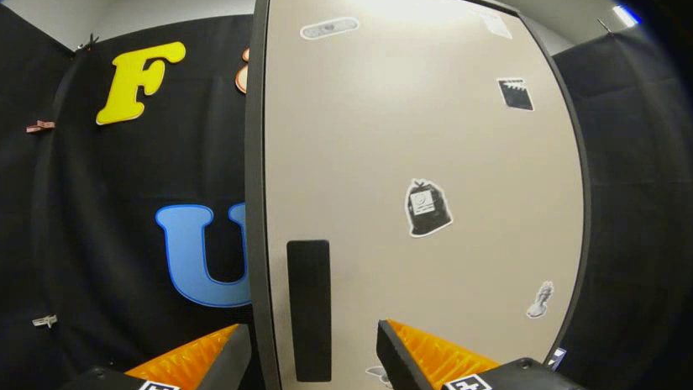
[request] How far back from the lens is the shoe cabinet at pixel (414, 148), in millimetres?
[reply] 243 millimetres
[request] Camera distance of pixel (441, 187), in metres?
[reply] 0.242 metres
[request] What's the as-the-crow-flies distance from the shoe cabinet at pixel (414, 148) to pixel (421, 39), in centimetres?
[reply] 15.5 centimetres
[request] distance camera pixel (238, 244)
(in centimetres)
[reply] 63.3 centimetres
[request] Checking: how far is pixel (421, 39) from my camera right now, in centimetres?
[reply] 25.6 centimetres
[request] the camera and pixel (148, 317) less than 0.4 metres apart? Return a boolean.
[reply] False
